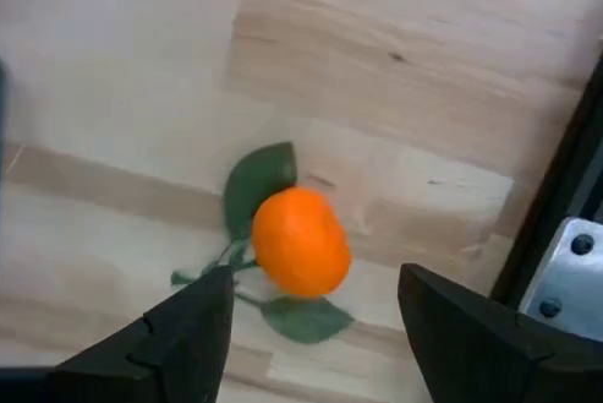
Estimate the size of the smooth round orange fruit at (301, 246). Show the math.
Actual size ≈ 4.4 cm
Edges: (273, 196), (327, 293)
Size in the image = √((327 − 273)² + (293 − 196)²) = 111 px
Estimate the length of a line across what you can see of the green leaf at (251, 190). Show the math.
Actual size ≈ 4.5 cm
Edges: (225, 221), (291, 144)
Size in the image = √((291 − 225)² + (221 − 144)²) = 101 px
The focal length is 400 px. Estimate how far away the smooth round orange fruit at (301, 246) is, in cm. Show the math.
Depth = focal length × actual size ÷ size in the image = 400 × 4.4 ÷ 111 = 15.9 cm
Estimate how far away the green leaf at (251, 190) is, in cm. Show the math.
Depth = focal length × actual size ÷ size in the image = 400 × 4.5 ÷ 101 = 17.8 cm
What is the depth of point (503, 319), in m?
0.072
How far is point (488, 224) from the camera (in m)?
0.183
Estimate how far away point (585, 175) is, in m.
0.162
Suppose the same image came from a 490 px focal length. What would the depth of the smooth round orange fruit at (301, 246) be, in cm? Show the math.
Depth = focal length × actual size ÷ size in the image = 490 × 4.4 ÷ 111 = 19.4 cm
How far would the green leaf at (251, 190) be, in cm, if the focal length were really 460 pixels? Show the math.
Depth = focal length × actual size ÷ size in the image = 460 × 4.5 ÷ 101 = 20.5 cm
